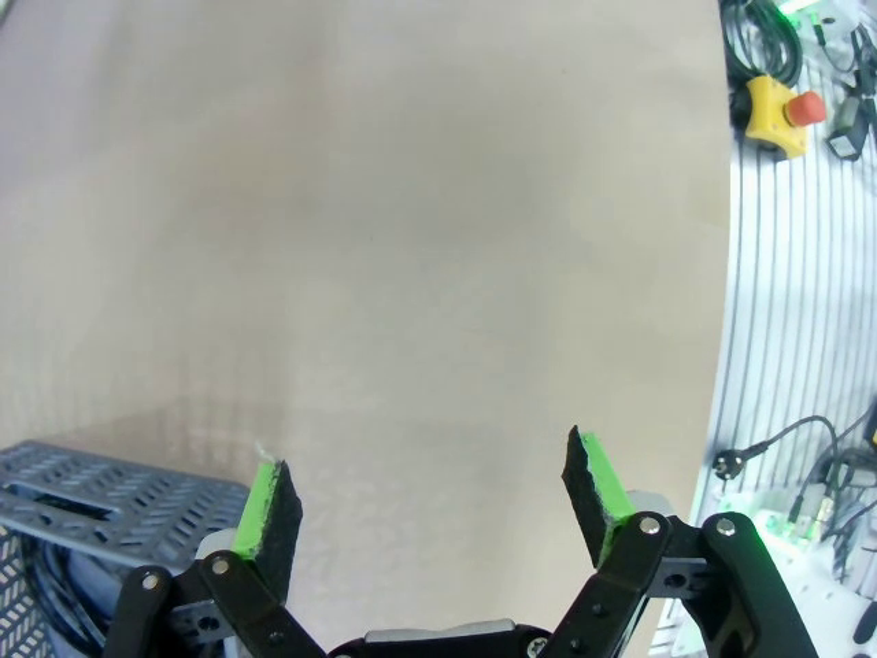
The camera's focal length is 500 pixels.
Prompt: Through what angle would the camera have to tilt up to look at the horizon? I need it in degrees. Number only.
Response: 81

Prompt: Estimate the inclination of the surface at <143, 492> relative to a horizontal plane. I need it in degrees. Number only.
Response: 86

